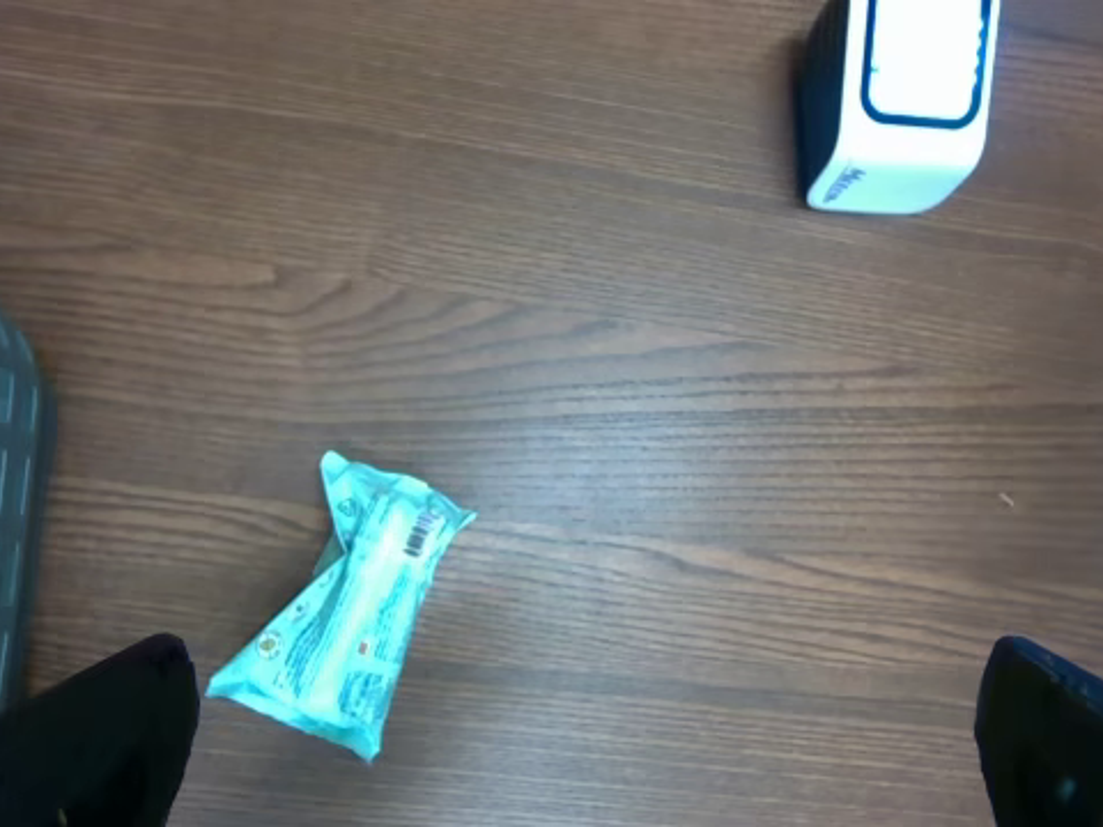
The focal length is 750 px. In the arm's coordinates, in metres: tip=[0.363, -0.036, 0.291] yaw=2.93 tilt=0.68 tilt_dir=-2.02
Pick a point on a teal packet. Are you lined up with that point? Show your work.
Teal packet: pixel (313, 674)
Going straight down, the gripper lands at: (463, 595)
Offset right in the image ≈ -0.067 m
Offset up in the image ≈ -0.035 m
Image right, in the arm's axes = (cos(yaw), sin(yaw)) = (cos(2.93), sin(2.93)) = (-0.978, 0.210)
Image up, in the arm's axes = (-sin(yaw), cos(yaw)) = (-0.210, -0.978)
Move = offset right * image right + offset up * image up = -0.067 * (-0.978, 0.210) + (-0.035) * (-0.210, -0.978) = (0.073, 0.020) m
Target = tip + move = (0.363, -0.036) + (0.073, 0.020) = (0.436, -0.016) m
Length of the move = sqrt(0.073^2 + 0.020^2) = 0.076 m
Lined up (within 0.02 m)? 0.076 >= 0.02, so no
